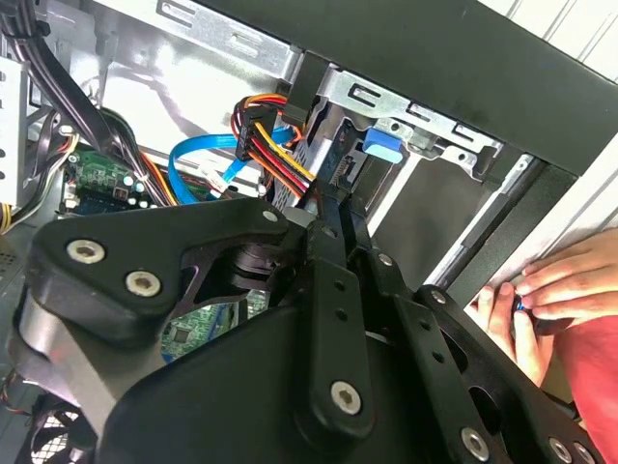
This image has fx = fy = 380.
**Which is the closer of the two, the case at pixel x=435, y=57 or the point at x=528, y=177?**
The case at pixel x=435, y=57

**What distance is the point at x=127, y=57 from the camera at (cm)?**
28.0 cm

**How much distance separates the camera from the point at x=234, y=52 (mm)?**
130 mm

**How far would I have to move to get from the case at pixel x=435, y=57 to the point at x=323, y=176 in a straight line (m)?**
0.072 m

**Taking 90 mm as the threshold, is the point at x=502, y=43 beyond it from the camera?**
Yes

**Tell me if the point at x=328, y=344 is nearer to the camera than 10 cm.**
Yes

